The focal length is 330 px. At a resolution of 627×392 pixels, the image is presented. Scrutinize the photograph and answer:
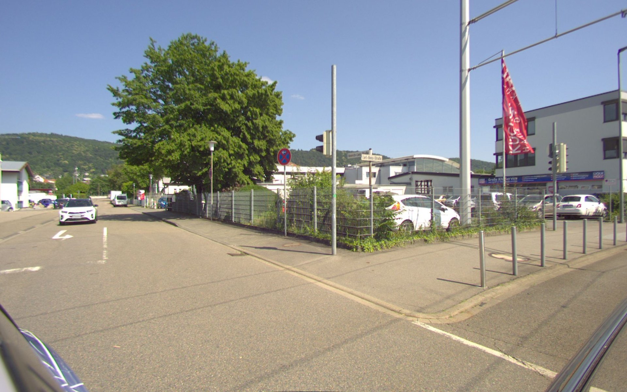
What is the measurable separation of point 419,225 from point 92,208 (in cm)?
1977

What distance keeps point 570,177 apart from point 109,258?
41172 mm

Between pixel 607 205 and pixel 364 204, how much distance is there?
60.8 ft

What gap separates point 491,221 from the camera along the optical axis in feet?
39.6

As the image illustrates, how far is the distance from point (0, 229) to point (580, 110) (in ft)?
156

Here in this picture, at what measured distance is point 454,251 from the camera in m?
8.35

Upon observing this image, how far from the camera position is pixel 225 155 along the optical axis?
19424mm

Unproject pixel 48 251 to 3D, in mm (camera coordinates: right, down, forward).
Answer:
(-7744, 1625, 9704)

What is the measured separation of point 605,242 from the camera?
10502 mm

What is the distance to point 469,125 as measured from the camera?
1108 cm

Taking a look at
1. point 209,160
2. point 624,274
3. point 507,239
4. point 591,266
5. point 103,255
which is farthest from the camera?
point 209,160

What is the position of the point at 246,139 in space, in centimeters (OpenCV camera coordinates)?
(-407, -351, 2128)

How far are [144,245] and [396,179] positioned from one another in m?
54.7

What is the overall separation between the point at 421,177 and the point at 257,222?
151 feet

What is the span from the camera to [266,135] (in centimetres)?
2620

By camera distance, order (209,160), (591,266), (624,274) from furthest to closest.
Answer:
(209,160)
(591,266)
(624,274)

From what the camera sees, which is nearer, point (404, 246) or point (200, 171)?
point (404, 246)

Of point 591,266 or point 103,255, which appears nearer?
point 591,266

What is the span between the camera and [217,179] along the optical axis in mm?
19946

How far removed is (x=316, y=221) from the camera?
9.76 meters

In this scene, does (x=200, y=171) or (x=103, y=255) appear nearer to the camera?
(x=103, y=255)

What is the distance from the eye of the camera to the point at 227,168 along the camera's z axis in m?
19.6

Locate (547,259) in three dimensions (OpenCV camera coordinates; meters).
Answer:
(5.10, 1.35, 6.96)
